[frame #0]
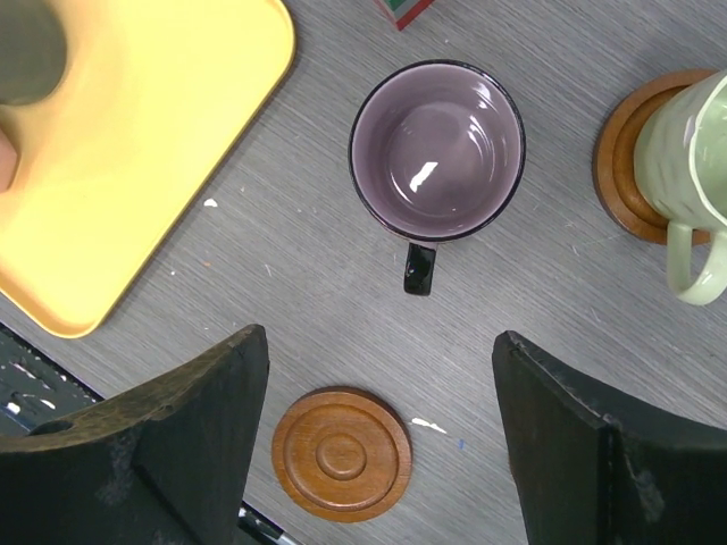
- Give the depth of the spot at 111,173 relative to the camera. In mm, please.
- 379 mm
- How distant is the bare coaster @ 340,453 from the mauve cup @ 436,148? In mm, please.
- 238 mm
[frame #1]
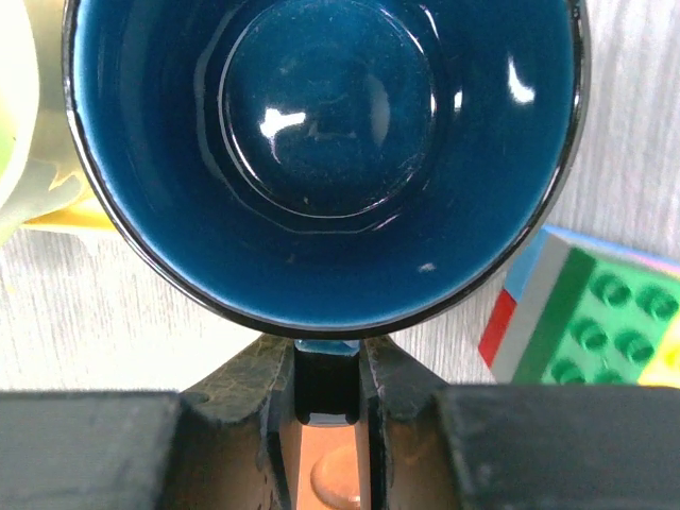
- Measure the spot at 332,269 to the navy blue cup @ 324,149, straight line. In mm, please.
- 50 mm
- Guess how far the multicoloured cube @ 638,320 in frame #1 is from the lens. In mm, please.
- 146 mm
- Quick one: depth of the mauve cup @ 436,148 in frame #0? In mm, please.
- 326 mm
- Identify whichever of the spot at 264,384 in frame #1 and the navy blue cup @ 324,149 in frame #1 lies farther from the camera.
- the navy blue cup @ 324,149 in frame #1
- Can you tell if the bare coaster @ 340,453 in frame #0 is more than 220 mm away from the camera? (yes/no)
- yes
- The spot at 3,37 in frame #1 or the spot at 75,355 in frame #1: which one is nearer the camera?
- the spot at 3,37 in frame #1
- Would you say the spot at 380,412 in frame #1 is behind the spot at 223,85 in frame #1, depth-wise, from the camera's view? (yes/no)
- no
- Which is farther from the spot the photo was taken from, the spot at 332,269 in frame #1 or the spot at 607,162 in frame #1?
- the spot at 607,162 in frame #1
